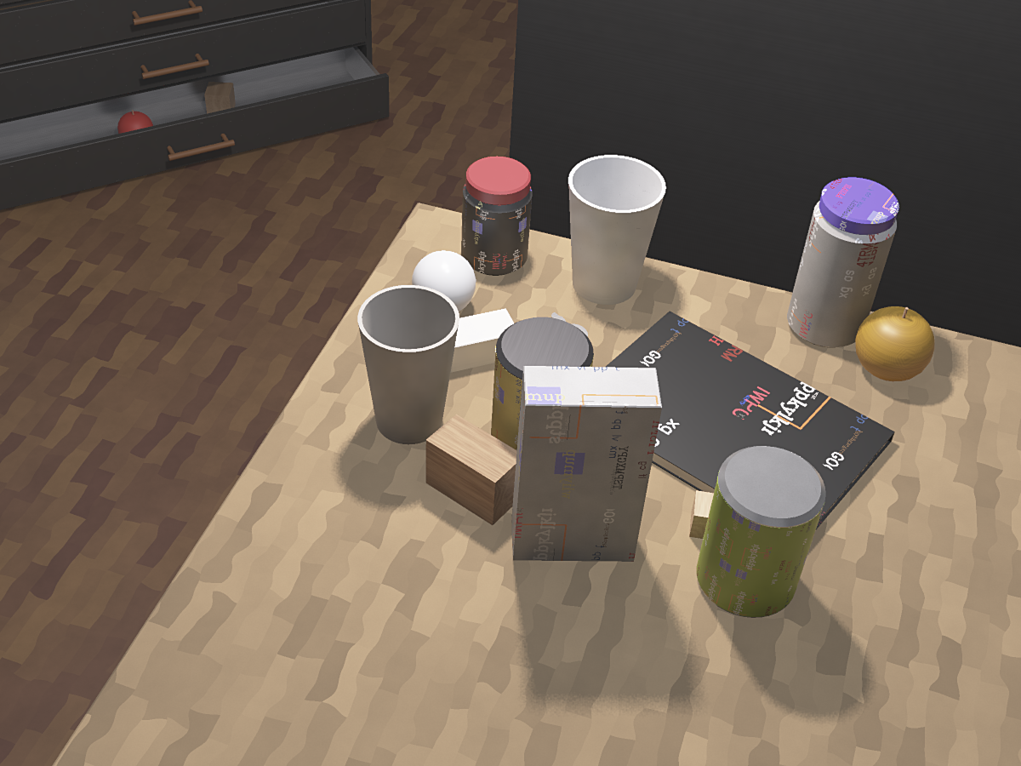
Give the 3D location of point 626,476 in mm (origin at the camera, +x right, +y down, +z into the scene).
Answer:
(81, 65, 922)

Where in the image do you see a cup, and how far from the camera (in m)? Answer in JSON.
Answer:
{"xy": [611, 232], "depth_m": 1.133}

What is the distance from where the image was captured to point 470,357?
3.681ft

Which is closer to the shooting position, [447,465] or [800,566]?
[800,566]

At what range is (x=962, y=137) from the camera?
4.756ft

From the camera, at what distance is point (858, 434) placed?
1081mm

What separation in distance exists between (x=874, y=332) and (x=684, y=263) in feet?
1.912

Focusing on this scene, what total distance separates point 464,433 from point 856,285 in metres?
0.365

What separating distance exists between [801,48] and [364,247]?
1053mm

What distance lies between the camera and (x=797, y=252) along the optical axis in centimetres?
161.7

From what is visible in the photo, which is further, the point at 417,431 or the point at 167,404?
the point at 167,404

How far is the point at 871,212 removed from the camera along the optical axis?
108.4cm

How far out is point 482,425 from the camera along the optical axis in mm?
1085

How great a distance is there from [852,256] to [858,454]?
0.165 m

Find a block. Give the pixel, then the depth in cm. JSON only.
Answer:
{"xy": [471, 468], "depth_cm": 98.4}

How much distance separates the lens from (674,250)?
65.90 inches

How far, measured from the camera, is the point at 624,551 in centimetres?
98.1

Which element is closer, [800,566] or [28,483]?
[800,566]

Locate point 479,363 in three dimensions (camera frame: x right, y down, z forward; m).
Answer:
(-0.027, -0.016, 1.132)
